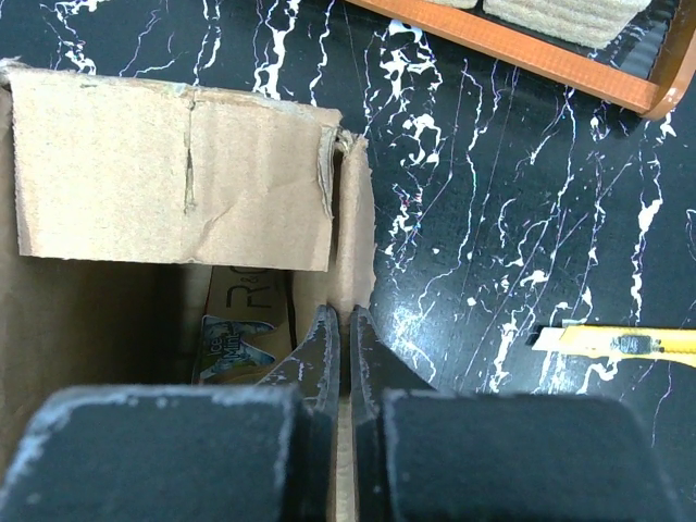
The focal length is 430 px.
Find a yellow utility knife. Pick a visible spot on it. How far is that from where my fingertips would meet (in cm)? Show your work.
Where the fingertips would meet: at (347, 321), depth ≈ 14.9 cm
Yellow utility knife: at (576, 339), depth ≈ 32.6 cm
Forward = object depth - fingertip depth = 32.6 - 14.9 = 17.7 cm
Right of the fingertips ≈ 17.5 cm
Down from the fingertips ≈ 3.8 cm
Total distance = √(forward² + right² + down²) = √(17.7² + 17.5² + 3.8²) = 25.2 cm
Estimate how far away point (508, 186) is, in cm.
33.8
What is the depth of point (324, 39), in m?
0.346
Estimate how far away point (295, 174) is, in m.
0.133
